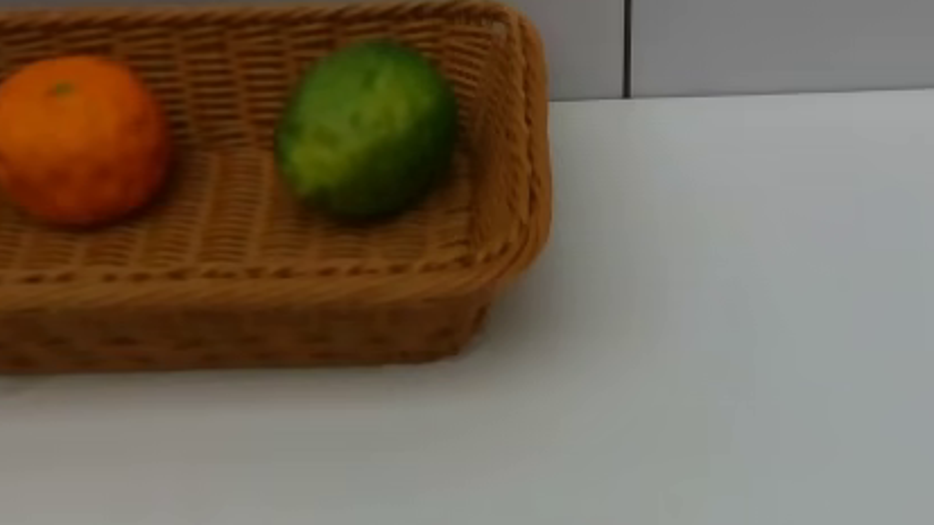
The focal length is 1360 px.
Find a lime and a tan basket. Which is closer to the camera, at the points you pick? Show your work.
Lime: pixel (369, 118), depth ≈ 55.9 cm
Tan basket: pixel (229, 277), depth ≈ 49.2 cm
Depths: 49.2 < 55.9
Closer to the camera: tan basket
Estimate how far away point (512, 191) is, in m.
0.540
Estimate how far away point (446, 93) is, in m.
0.589
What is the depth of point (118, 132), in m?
0.569
